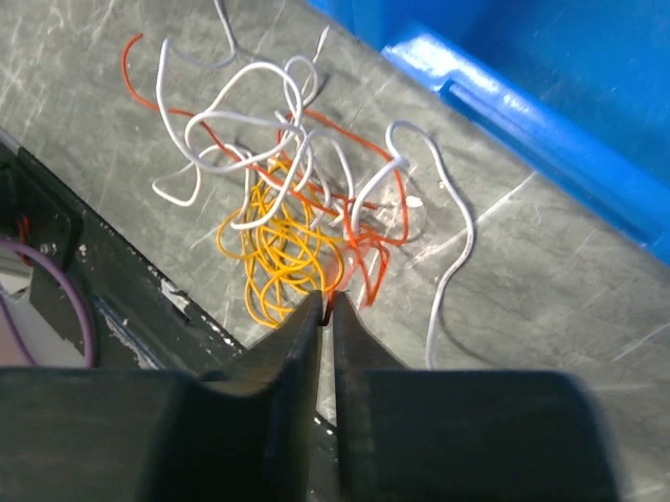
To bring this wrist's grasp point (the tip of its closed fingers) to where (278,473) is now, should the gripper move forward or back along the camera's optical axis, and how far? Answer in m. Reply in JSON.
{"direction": "back", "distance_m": 0.085}

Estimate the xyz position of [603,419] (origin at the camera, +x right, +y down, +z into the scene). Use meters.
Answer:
(0.107, 0.070, 0.167)

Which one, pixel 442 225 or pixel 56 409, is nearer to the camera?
pixel 56 409

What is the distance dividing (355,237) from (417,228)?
3.2 centimetres

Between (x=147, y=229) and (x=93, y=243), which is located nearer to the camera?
(x=147, y=229)

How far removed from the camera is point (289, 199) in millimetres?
230

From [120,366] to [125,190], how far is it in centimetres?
13.9

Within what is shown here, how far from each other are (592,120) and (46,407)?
0.604 feet

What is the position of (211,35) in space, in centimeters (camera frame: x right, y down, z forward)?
(-8.0, -13.1, 24.9)

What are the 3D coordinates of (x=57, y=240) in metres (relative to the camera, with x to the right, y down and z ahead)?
(-0.241, -0.008, 0.343)

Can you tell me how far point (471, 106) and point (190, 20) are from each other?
0.692 ft

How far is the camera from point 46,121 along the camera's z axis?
352 millimetres

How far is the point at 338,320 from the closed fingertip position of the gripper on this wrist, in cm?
3.9

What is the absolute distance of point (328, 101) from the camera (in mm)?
215

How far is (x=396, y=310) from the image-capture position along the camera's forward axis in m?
0.208

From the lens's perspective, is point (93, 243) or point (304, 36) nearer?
point (304, 36)

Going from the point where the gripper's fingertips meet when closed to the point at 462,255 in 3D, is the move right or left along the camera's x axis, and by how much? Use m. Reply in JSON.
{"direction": "right", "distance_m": 0.060}

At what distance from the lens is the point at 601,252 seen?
162 mm

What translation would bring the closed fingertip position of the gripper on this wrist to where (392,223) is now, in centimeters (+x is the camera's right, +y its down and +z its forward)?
(3.0, -3.1, 5.5)

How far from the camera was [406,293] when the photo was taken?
20.4 cm

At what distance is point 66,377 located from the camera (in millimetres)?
34

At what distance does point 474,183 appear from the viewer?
183 millimetres

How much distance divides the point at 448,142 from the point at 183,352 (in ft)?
0.745

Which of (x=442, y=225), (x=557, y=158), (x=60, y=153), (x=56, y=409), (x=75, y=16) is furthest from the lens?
(x=60, y=153)

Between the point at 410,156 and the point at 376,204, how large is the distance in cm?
2.9

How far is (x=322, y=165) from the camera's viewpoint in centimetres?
22.0

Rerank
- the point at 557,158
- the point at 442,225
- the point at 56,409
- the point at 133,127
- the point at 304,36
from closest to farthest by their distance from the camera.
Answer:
1. the point at 56,409
2. the point at 557,158
3. the point at 442,225
4. the point at 304,36
5. the point at 133,127
